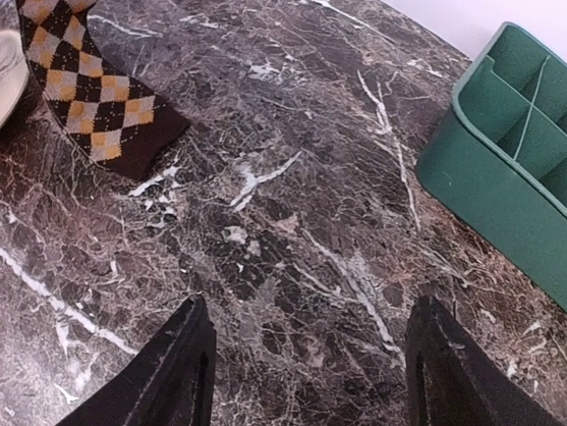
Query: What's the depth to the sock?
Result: around 8.7 inches
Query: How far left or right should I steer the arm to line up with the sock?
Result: left 5.7 inches
